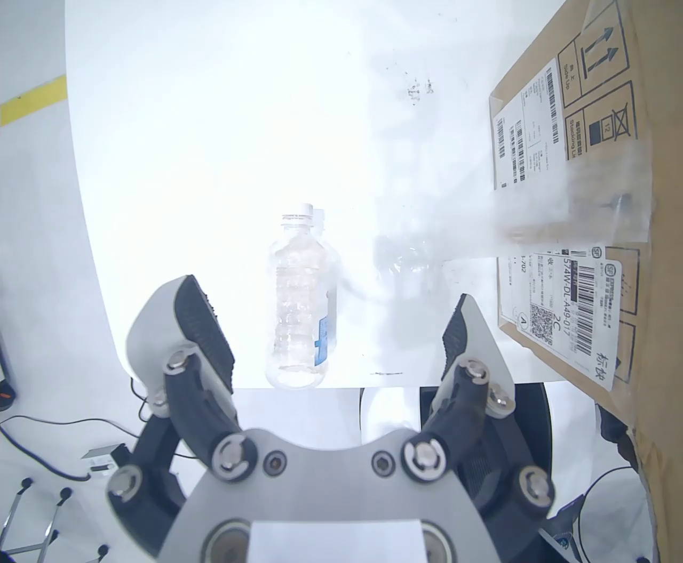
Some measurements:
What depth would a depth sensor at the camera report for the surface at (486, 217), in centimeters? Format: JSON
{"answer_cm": 25.9}
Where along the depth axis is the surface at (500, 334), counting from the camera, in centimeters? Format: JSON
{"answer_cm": 27.9}
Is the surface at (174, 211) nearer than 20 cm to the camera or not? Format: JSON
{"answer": false}
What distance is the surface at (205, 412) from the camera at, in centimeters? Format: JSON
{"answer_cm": 6.7}
